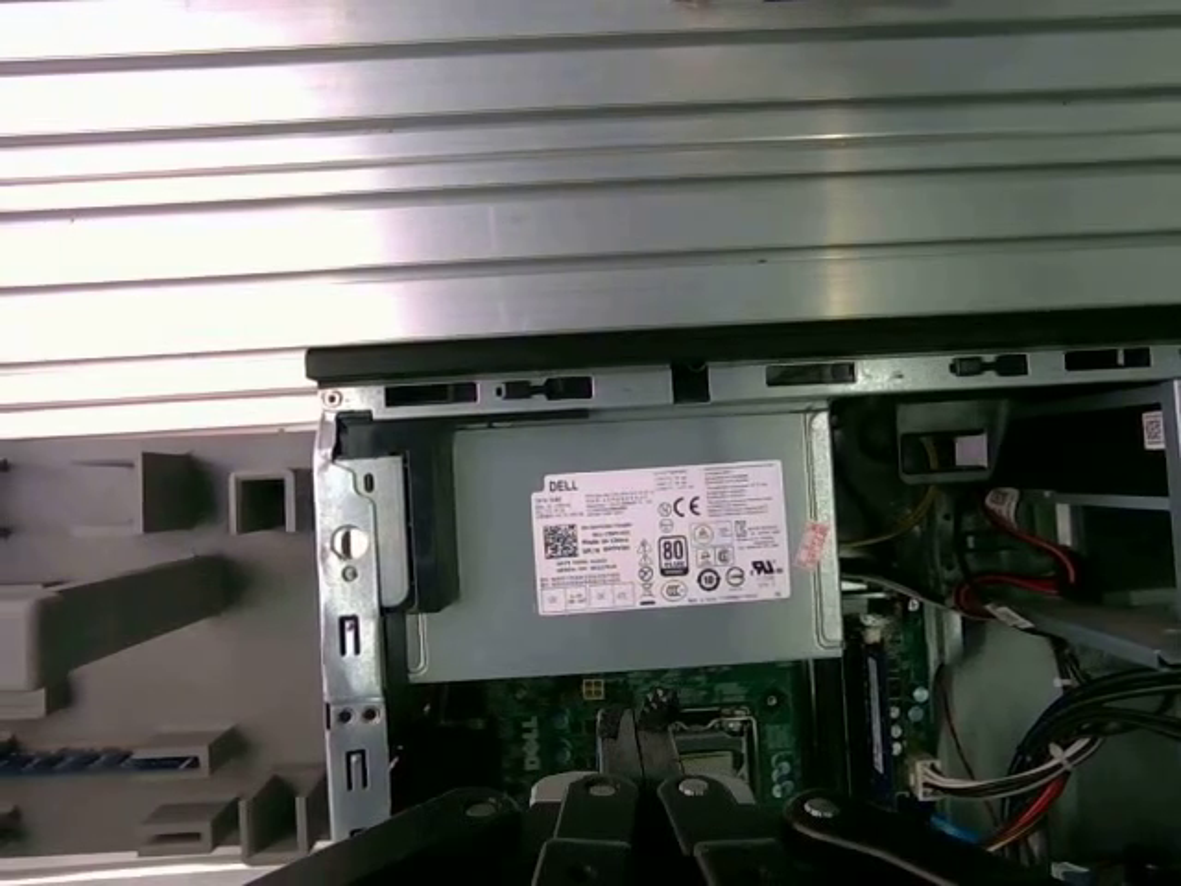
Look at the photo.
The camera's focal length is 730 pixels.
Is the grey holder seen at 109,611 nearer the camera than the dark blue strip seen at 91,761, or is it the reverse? the grey holder
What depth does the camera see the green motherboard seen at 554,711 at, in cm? around 35.8 cm
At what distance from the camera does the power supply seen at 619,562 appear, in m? around 0.222 m
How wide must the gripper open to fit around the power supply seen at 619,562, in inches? around 4.3 in
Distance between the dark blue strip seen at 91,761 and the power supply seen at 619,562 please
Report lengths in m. around 0.303 m
